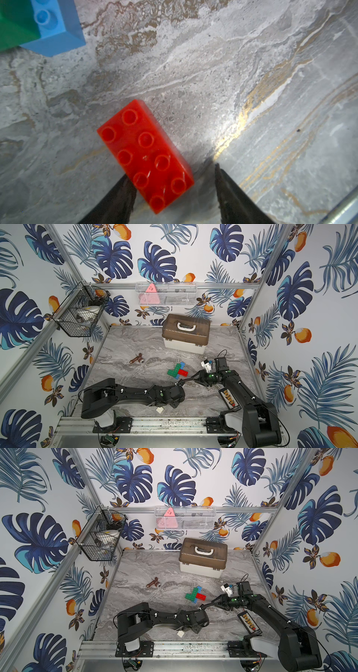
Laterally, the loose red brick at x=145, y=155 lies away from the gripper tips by 0.019 metres left.
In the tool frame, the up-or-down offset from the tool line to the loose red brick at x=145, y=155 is 0.029 metres up.
